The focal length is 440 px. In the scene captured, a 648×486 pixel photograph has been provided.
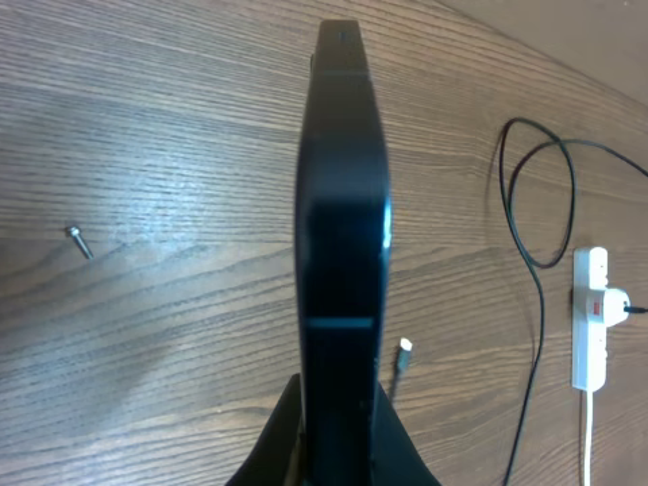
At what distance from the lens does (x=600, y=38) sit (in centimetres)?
51.6

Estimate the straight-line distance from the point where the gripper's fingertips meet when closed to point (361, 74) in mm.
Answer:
66

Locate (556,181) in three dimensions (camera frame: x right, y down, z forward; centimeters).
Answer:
(32.0, -8.5, 58.4)

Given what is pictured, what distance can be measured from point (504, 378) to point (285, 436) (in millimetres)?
528

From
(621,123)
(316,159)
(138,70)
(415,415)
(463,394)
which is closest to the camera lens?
(316,159)

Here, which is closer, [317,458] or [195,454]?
[317,458]

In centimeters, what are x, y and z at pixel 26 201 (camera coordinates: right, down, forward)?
(-17.3, -2.4, 26.2)

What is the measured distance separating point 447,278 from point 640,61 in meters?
0.43

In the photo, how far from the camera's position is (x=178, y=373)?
31.2cm

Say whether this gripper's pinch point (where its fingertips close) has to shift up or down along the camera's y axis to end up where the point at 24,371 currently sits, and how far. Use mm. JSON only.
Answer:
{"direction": "down", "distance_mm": 41}

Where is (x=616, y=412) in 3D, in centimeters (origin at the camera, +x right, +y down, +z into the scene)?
(49.1, 28.5, 70.6)

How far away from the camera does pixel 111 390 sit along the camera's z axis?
289mm

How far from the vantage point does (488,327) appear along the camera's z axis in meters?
0.51

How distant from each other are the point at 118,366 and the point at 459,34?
0.45 metres

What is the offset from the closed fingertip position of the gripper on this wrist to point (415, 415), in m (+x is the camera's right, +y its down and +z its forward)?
(0.089, 0.141, 0.347)

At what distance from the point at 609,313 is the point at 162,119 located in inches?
23.28

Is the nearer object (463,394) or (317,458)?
(317,458)

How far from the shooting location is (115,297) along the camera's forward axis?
28.9 cm

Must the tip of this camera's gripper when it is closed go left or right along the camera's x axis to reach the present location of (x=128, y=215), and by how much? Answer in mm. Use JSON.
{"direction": "left", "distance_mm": 131}

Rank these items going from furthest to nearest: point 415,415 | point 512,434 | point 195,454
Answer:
point 512,434
point 415,415
point 195,454

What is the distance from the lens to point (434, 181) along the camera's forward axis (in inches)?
17.72

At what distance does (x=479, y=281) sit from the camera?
19.47 inches

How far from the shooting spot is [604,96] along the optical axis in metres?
0.66

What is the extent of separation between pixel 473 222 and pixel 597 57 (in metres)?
0.32

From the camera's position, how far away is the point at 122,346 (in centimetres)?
29.2

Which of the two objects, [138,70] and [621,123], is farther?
[621,123]

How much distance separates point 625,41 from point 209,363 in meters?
0.60
